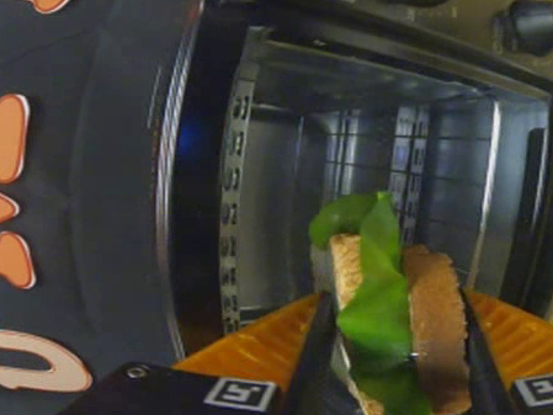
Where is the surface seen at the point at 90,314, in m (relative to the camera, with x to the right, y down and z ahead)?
(-0.325, 0.209, 0.609)

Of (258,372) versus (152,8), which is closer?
(258,372)

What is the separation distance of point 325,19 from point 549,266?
0.574ft

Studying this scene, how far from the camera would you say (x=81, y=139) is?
55.1 centimetres

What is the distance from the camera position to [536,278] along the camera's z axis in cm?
17.7

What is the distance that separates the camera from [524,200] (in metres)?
0.172

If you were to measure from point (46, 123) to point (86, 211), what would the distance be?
0.526 feet

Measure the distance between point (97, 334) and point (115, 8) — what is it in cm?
59.1

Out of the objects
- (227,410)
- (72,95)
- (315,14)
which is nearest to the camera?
(227,410)

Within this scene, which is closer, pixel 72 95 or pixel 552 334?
pixel 552 334

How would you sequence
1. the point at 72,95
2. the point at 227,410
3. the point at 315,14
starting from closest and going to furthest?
the point at 227,410
the point at 315,14
the point at 72,95

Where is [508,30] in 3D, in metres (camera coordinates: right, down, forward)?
(0.096, -0.088, 0.137)

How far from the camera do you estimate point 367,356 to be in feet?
0.385

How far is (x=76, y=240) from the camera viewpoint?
0.579m

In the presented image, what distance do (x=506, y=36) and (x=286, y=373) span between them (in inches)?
6.65

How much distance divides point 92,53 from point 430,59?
554 millimetres

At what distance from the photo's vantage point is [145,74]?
1.840ft

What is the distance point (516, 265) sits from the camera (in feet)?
0.584

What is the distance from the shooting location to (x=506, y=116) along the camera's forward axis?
177 millimetres

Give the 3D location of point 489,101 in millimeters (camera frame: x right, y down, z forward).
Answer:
(111, -64, 184)

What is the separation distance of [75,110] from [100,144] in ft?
0.234

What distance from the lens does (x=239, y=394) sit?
0.080 m
